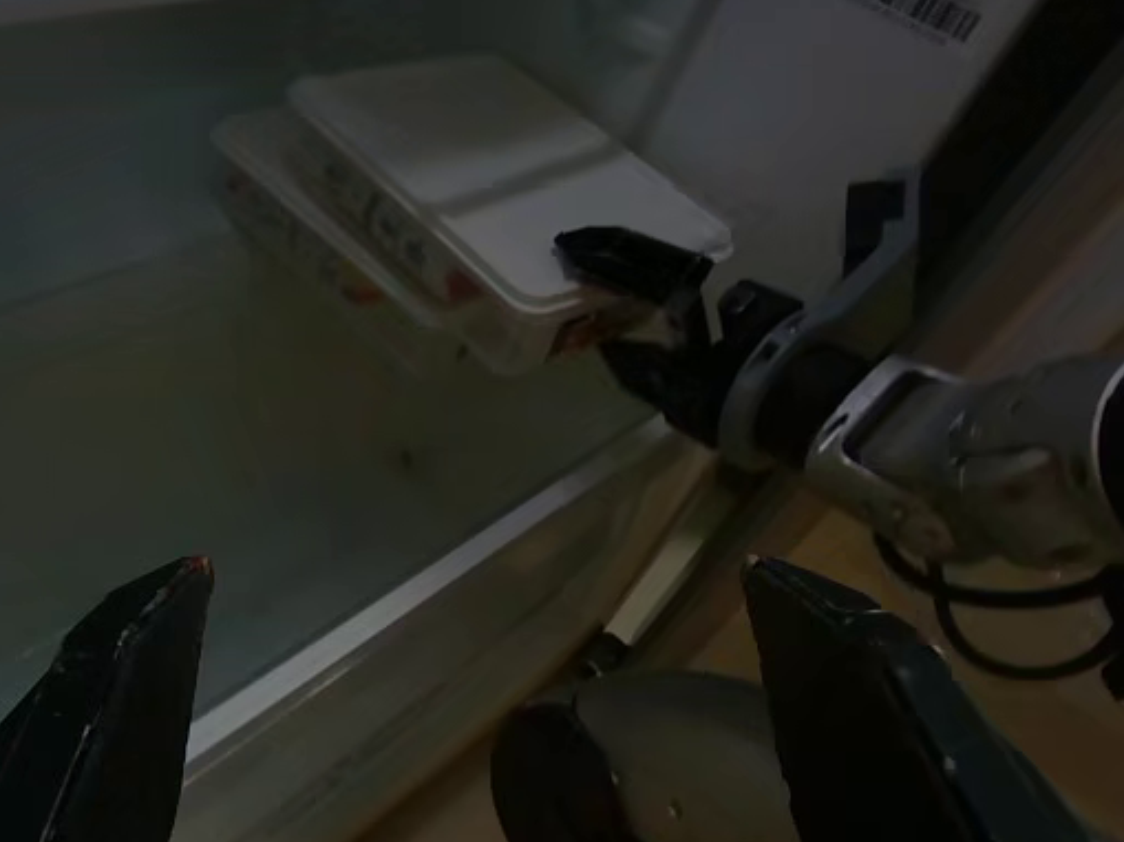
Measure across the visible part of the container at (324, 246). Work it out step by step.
Real size ≈ 17.7 cm
Endpoints: (225, 119), (425, 375)
Size in pixels = √((425 − 225)² + (375 − 119)²) = 325 px
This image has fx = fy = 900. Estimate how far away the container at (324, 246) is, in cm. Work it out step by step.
Depth = focal length × real size / size in pixels = 900 × 17.7 / 325 = 49.0 cm
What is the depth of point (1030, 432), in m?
0.26
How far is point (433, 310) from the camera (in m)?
0.43
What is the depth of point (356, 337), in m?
0.49
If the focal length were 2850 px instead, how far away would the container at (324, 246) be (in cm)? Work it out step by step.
Depth = focal length × real size / size in pixels = 2850 × 17.7 / 325 = 155.2 cm
